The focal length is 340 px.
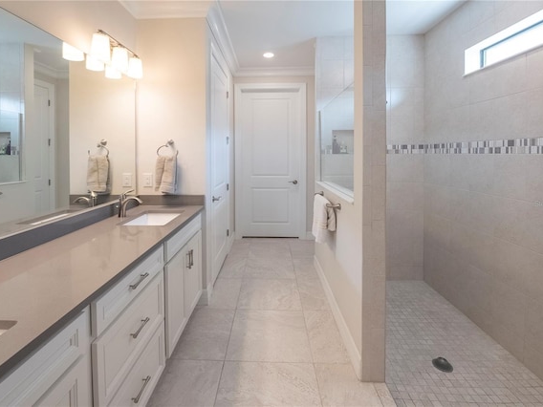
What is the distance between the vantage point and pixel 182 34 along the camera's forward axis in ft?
8.86

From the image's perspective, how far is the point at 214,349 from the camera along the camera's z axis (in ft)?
7.09

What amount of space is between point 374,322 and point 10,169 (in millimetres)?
1877

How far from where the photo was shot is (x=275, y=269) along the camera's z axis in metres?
3.78

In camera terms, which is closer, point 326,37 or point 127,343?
point 127,343

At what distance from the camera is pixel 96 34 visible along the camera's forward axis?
215cm

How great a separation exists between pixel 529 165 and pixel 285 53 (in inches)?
119

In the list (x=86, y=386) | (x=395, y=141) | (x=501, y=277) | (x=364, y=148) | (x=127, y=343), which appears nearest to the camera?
(x=86, y=386)

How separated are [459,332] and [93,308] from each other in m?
2.37

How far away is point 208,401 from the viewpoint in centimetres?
169

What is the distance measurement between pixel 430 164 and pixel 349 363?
2027 millimetres

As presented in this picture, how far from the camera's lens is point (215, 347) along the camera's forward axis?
218 cm

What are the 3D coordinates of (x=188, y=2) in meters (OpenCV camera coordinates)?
(-0.64, -1.55, 2.61)

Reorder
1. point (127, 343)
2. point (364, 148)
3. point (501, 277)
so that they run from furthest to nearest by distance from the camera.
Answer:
point (501, 277), point (364, 148), point (127, 343)

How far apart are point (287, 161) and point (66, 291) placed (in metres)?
4.36

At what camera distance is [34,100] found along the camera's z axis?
1559 millimetres

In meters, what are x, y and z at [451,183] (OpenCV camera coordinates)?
(1.49, -0.16, 2.85)

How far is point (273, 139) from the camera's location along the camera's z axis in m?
5.15

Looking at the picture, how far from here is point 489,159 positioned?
7.68 ft

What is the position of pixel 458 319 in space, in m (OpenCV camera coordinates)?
(1.40, 0.87, 2.60)

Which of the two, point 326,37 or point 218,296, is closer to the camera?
point 218,296

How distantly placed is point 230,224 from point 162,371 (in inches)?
126

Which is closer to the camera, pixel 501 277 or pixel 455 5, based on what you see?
pixel 501 277
